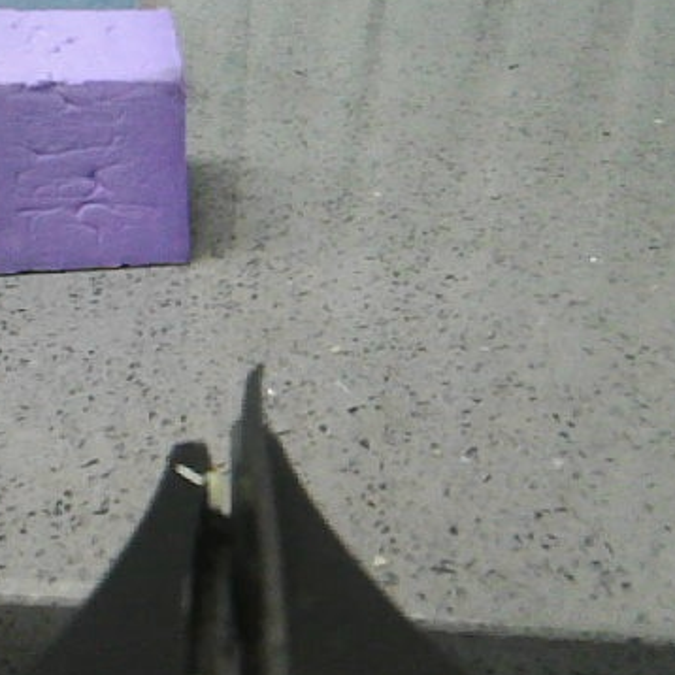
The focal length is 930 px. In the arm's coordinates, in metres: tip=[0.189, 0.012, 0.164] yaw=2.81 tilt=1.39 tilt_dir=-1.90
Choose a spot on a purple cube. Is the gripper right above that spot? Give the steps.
Purple cube: pixel (80, 134)
Where the gripper would land: below the picture
Error right in the picture ≈ -0.039 m
Error up in the picture ≈ 0.146 m
Picture right, in the arm's axes = (cos(yaw), sin(yaw)) = (cos(2.81), sin(2.81)) = (-0.946, 0.326)
Picture up, in the arm's axes = (-sin(yaw), cos(yaw)) = (-0.326, -0.946)
Move = error right × picture right + error up × picture up = -0.039 × (-0.946, 0.326) + 0.146 × (-0.326, -0.946) = (-0.011, -0.151) m
New position = tip + move = (0.189, 0.012) + (-0.011, -0.151) = (0.178, -0.139) m
Length of the move = √((-0.011)² + (-0.151)²) = 0.151 m
Lined up (within 0.02 m)? 0.151 ≥ 0.02, so no
